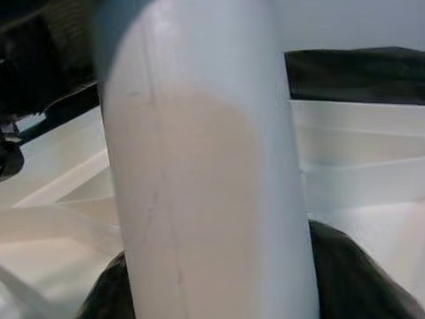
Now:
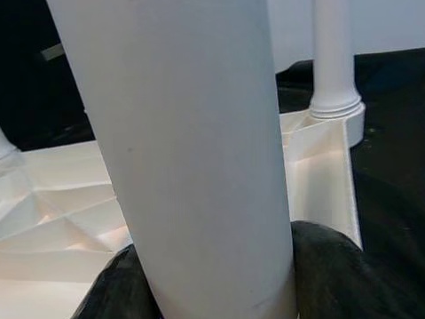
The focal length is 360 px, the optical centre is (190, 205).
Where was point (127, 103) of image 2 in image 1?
moved
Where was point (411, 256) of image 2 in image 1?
out of view
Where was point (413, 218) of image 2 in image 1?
out of view
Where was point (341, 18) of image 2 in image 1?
out of view
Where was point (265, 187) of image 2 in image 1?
moved
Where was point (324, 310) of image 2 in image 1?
on the gripper
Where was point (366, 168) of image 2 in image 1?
out of view
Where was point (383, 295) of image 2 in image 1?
on the gripper
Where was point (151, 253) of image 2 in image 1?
moved
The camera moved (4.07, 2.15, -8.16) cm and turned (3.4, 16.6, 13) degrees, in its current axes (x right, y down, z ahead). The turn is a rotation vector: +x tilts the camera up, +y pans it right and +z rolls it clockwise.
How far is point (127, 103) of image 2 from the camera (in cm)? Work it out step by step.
In image 1: it moved, so can't triangulate
Estimated depth ~ 6.0 cm
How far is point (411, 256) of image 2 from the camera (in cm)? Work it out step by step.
In image 1: out of view, so can't triangulate
Estimated depth ~ 24.5 cm
